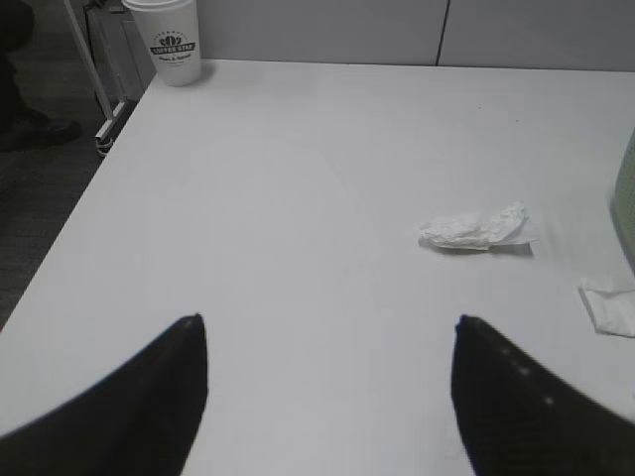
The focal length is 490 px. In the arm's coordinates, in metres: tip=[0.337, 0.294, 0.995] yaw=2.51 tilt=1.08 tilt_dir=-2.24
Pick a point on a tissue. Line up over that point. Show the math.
Tissue: pixel (477, 230)
Going straight down, the gripper lands: below the image
Gap right in the image: about 0.160 m
Gap up in the image: about 0.242 m
Image right, in the arm's axes = (cos(yaw), sin(yaw)) = (cos(2.51), sin(2.51)) = (-0.807, 0.590)
Image up, in the arm's axes = (-sin(yaw), cos(yaw)) = (-0.590, -0.807)
Move = gap right * image right + gap up * image up = 0.160 * (-0.807, 0.590) + 0.242 * (-0.590, -0.807) = (-0.272, -0.101) m
New position = tip + move = (0.337, 0.294) + (-0.272, -0.101) = (0.065, 0.193) m
Distance to move = sqrt((-0.272)^2 + (-0.101)^2) = 0.290 m
Lined up before the move (within 0.02 m)? 0.290 >= 0.02, so no
